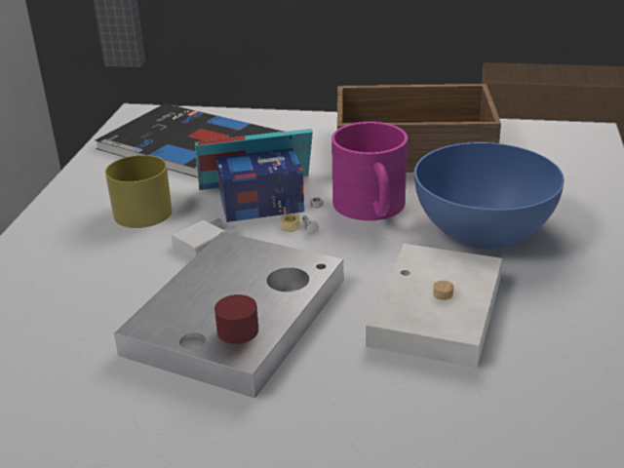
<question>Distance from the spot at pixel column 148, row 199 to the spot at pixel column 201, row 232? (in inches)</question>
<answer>2.9</answer>
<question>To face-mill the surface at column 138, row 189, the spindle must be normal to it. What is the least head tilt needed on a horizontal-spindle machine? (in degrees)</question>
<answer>0</answer>
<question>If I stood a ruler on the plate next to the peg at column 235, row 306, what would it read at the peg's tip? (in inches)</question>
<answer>1.0</answer>
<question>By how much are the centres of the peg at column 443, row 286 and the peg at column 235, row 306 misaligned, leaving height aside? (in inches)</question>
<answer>7.2</answer>
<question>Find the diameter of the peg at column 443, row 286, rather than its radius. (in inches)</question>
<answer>0.7</answer>
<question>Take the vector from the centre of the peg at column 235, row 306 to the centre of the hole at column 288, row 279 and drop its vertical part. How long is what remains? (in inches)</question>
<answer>3.3</answer>
